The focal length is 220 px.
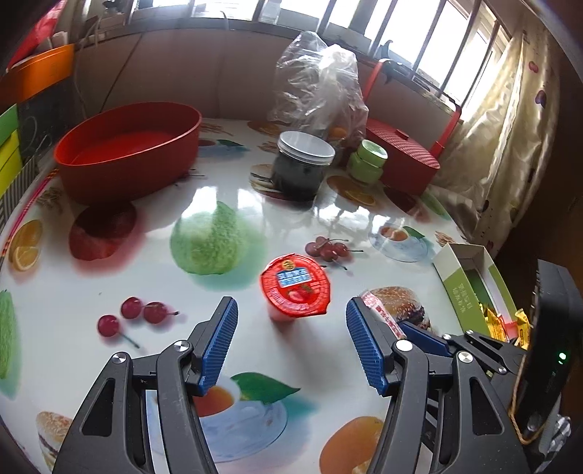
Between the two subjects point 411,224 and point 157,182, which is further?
point 411,224

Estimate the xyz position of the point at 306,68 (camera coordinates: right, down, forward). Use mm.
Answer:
(26, -276, 269)

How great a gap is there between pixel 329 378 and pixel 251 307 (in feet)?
0.265

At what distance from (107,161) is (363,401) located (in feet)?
0.990

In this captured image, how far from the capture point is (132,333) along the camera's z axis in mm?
123

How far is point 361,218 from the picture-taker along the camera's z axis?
0.281 meters

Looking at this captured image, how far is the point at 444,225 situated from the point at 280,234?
1.111 ft

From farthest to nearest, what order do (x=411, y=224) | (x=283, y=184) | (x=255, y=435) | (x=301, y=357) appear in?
(x=411, y=224) > (x=283, y=184) > (x=301, y=357) > (x=255, y=435)

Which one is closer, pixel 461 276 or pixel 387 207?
pixel 461 276

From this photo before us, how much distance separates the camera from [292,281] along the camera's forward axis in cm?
14.3

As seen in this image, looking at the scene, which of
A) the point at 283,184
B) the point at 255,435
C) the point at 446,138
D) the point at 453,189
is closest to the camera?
the point at 255,435

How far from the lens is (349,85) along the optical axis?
0.290 m

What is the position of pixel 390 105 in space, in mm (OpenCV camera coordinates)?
(262, -363, 457)

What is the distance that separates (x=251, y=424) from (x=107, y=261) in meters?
0.173

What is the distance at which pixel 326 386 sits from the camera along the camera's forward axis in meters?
0.138

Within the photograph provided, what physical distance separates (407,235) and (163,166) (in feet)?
1.061

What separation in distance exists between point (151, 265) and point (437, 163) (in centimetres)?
53.5

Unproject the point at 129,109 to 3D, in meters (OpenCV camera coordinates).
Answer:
(-0.265, -0.225, 0.248)

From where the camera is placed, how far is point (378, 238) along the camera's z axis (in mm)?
265

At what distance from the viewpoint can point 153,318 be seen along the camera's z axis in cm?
13.6

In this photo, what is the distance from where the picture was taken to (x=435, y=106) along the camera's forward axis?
18.89 inches

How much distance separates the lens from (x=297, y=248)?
218 millimetres
